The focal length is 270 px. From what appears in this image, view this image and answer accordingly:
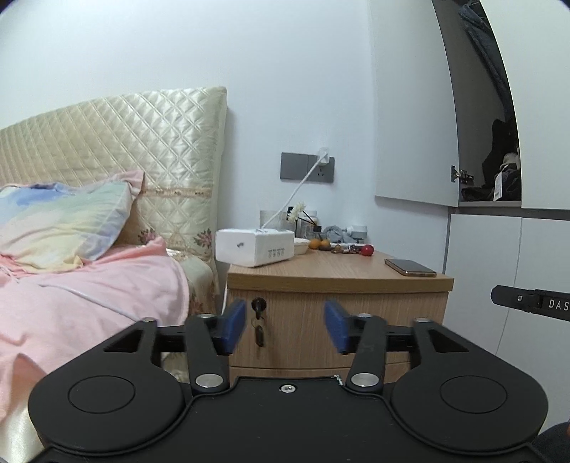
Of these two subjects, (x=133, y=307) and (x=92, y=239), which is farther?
(x=92, y=239)

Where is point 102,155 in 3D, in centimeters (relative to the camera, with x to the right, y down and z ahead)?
(-55.8, -24.6, 61.7)

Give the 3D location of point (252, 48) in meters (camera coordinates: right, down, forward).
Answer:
(-0.134, -0.670, 0.753)

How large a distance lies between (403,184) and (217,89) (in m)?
0.67

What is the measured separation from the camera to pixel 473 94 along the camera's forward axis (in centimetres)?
79.2

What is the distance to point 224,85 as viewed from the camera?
76.2 cm

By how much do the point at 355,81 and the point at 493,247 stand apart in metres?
0.71

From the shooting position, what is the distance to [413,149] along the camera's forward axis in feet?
2.66

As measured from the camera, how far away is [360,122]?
814mm

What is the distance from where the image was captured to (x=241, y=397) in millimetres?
54

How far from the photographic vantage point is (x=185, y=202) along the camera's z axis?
2.173ft

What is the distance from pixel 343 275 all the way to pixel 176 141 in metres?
0.57

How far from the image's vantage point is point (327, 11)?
75.4 centimetres

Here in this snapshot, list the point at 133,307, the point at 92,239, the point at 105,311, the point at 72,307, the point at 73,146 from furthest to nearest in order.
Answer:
the point at 73,146, the point at 92,239, the point at 133,307, the point at 105,311, the point at 72,307

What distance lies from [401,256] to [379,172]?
30.0 cm

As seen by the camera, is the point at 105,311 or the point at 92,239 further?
the point at 92,239

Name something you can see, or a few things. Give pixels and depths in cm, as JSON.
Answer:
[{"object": "open wardrobe", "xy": [499, 171], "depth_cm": 70.5}, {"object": "drawer", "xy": [296, 328], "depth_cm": 40.4}, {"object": "key", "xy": [258, 313], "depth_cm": 38.8}, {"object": "bed", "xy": [89, 285], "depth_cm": 27.0}, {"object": "nightstand", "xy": [398, 307], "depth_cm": 41.6}]

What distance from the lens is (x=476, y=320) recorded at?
66.3cm
